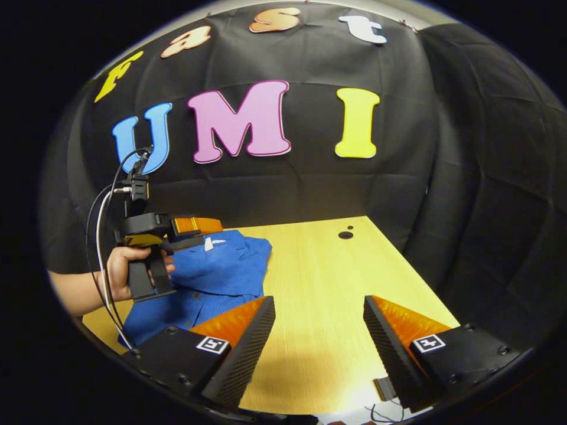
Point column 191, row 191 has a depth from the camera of 71 centimeters.
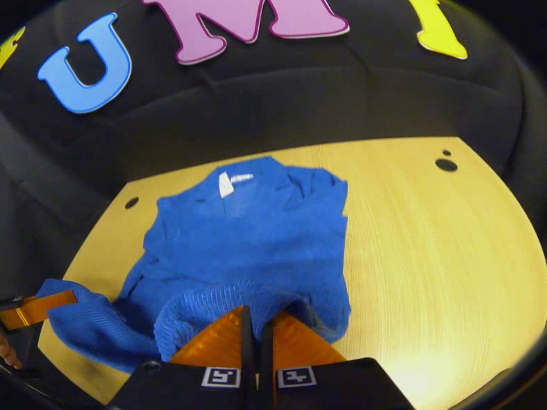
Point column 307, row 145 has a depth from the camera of 57 centimeters.
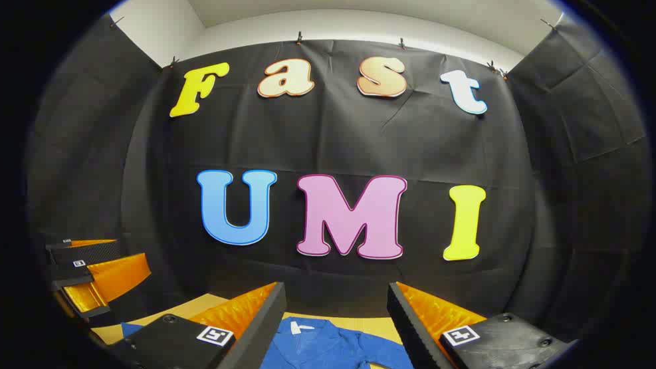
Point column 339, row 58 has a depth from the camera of 78 centimeters.
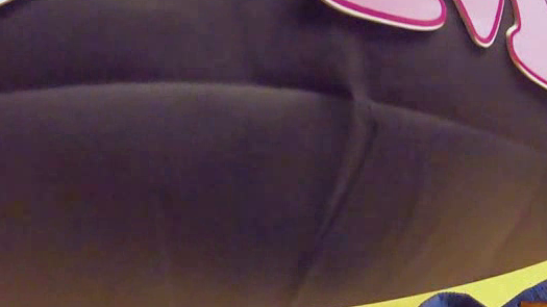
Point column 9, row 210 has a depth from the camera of 18 centimeters.
